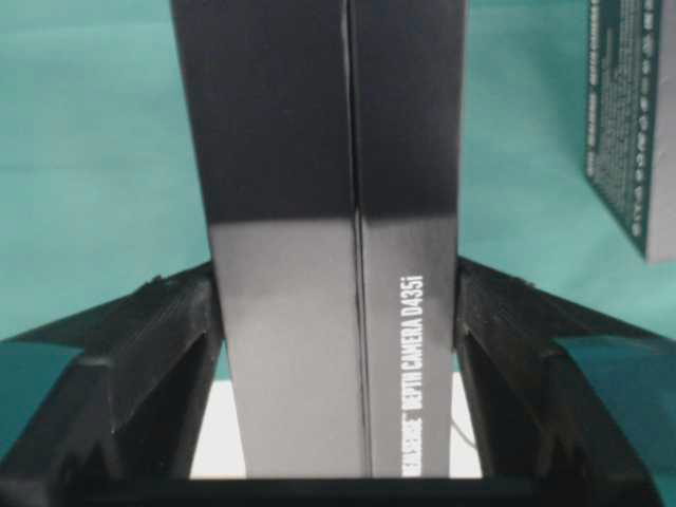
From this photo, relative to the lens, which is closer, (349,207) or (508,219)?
(349,207)

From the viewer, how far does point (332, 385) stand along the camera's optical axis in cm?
15.8

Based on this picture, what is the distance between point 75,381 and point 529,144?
0.320 meters

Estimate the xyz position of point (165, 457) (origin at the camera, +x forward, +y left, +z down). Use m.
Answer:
(0.130, 0.031, 0.040)

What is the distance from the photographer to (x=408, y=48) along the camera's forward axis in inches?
4.97

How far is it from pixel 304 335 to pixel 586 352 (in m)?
0.068

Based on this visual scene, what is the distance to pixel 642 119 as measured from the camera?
11.16 inches

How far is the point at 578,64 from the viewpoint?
1.141 feet

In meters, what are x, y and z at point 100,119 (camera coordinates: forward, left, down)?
(0.363, 0.122, -0.070)

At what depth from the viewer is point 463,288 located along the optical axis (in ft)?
0.514

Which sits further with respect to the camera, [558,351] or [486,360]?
[486,360]

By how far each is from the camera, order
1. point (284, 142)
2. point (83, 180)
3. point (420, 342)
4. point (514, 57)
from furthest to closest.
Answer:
1. point (83, 180)
2. point (514, 57)
3. point (420, 342)
4. point (284, 142)

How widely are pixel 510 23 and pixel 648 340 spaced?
0.268 metres

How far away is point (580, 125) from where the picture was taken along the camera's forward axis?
36.3cm

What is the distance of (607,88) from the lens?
12.64 inches

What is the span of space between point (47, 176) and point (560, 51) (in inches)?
11.28

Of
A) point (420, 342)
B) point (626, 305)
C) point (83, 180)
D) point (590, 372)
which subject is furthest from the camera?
point (626, 305)

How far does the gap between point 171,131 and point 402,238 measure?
252mm

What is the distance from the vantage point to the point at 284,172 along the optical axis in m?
0.136

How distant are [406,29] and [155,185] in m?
0.280

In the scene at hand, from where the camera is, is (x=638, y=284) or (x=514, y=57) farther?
(x=638, y=284)

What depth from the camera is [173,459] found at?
0.132 m

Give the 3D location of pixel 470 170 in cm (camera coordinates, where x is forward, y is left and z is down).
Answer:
(37.5, -8.0, -4.3)
